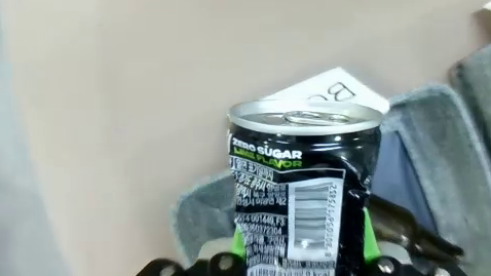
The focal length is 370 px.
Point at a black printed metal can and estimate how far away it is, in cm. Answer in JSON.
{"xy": [303, 156], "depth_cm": 11.4}
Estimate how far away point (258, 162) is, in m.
0.12
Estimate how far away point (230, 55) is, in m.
0.35
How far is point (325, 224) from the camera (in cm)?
11.7
